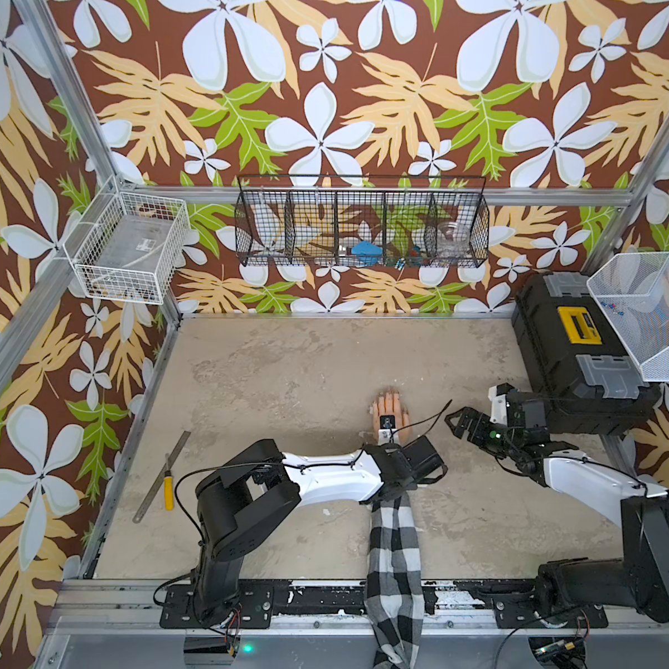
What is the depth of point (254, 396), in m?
1.06
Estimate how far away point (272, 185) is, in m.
0.94
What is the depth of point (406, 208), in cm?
96.2
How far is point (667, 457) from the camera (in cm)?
86.8
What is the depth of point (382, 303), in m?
1.25
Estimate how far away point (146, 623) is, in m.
0.75
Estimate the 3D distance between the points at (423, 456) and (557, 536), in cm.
39.7
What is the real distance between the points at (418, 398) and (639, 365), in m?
0.48
